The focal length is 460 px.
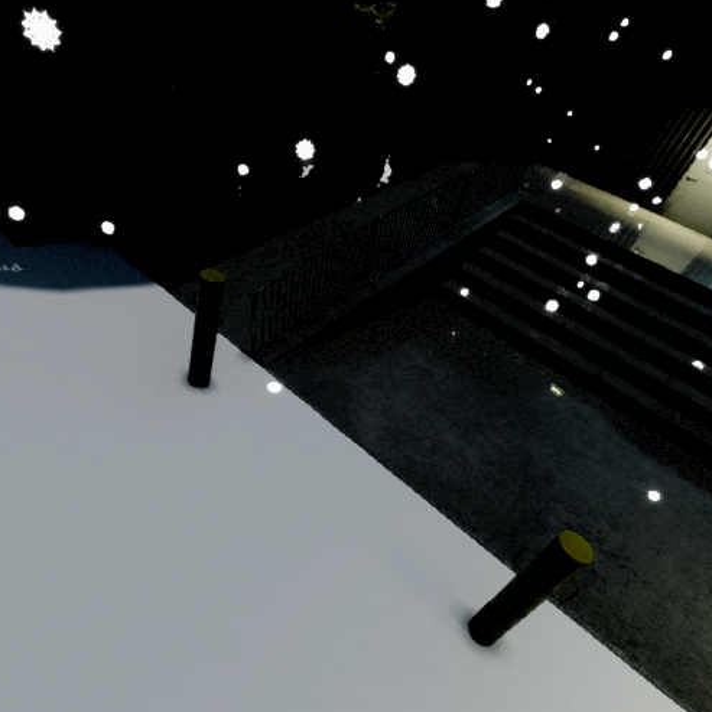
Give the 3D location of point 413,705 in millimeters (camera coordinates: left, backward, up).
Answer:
(-358, -2714, -2187)

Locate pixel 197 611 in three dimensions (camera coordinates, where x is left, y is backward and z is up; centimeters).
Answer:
(101, -274, -162)

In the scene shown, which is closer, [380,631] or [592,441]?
[380,631]

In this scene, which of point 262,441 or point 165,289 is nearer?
point 262,441

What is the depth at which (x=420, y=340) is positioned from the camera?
6739 millimetres

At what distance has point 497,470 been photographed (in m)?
4.93

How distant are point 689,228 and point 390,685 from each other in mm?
14831

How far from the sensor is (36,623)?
241 cm

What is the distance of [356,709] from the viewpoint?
259cm

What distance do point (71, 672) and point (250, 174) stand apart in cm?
764

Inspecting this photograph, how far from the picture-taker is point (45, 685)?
2.20 m

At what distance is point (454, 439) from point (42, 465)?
12.7 ft

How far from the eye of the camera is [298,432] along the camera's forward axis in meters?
4.33

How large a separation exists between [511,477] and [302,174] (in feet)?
20.9

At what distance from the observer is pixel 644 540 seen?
4.77m

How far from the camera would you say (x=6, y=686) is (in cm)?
215

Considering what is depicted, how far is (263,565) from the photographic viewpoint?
3.13m

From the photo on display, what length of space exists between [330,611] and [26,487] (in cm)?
228

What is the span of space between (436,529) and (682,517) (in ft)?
10.9

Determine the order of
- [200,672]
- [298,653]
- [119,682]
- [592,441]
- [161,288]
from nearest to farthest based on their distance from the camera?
[119,682] < [200,672] < [298,653] < [161,288] < [592,441]

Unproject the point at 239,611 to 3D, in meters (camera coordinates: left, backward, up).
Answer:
(0.76, -2.83, -1.67)

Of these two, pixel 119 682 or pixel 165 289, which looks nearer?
pixel 119 682

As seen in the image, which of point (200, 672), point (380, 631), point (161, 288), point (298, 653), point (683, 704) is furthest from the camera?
point (161, 288)
